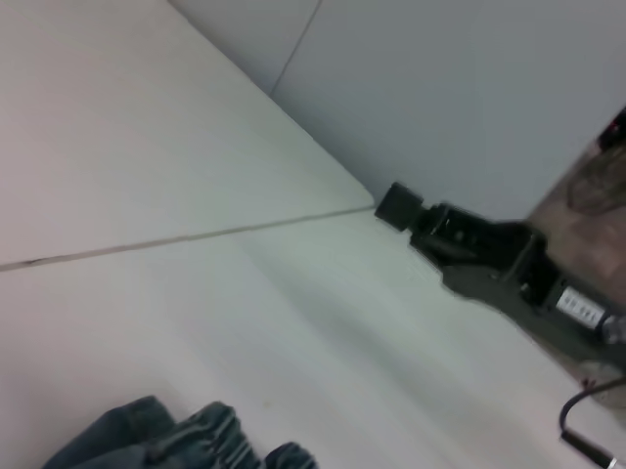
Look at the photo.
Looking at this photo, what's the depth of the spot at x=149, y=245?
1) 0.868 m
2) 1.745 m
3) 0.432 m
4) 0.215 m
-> 3
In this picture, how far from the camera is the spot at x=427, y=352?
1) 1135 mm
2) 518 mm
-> 2
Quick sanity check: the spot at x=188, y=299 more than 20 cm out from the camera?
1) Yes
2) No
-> 1
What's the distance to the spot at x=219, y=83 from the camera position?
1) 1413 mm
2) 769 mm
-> 2
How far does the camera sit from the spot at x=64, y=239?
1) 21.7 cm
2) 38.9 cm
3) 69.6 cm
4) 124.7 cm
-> 2
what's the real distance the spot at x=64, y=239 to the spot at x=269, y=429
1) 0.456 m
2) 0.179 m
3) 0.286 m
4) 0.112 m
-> 2
